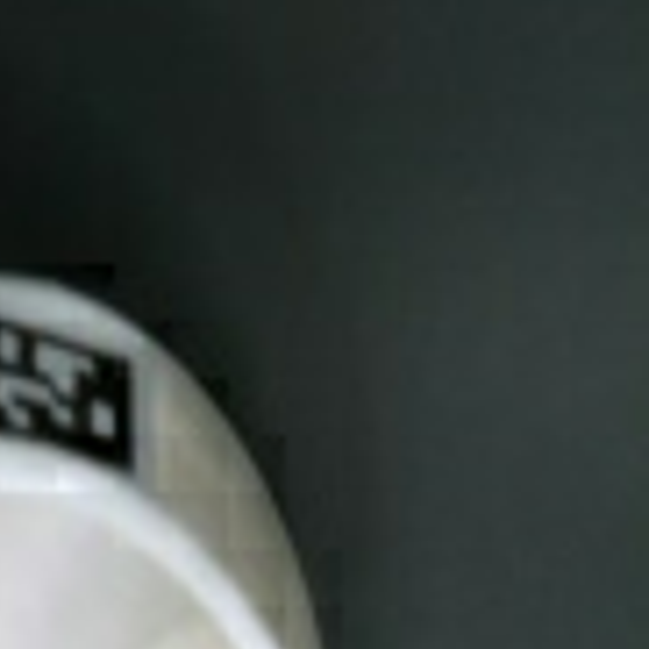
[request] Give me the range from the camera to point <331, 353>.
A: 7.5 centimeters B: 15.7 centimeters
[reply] B: 15.7 centimeters
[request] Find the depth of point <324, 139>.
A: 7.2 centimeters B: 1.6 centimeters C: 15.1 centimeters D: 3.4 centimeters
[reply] C: 15.1 centimeters
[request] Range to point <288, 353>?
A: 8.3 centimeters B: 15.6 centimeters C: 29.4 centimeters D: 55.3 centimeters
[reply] B: 15.6 centimeters
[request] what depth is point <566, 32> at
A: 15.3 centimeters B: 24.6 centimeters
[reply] A: 15.3 centimeters
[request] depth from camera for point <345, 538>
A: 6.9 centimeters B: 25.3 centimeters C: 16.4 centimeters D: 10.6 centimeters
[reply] C: 16.4 centimeters
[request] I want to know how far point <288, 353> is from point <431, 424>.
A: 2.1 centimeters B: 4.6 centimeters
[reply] A: 2.1 centimeters
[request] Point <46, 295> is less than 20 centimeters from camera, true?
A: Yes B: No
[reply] A: Yes
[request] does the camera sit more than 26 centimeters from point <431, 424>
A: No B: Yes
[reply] A: No
